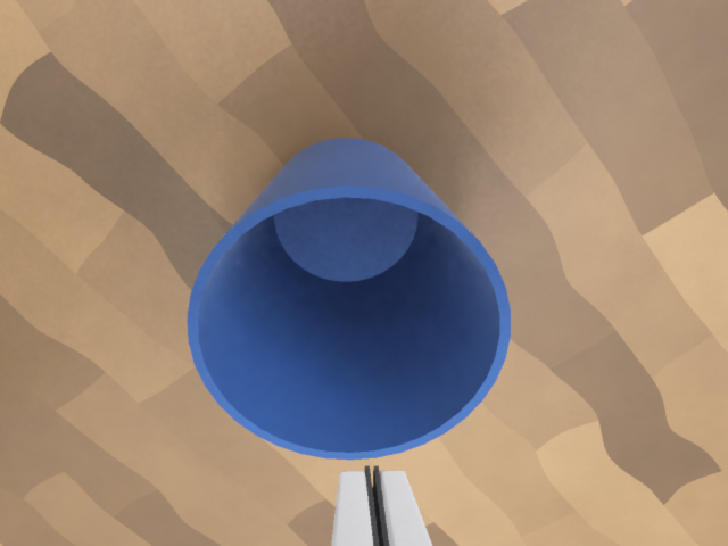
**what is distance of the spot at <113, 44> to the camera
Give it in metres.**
Approximately 0.228 metres

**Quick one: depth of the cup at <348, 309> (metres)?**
Approximately 0.256 metres

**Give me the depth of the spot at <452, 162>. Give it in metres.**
Approximately 0.252 metres

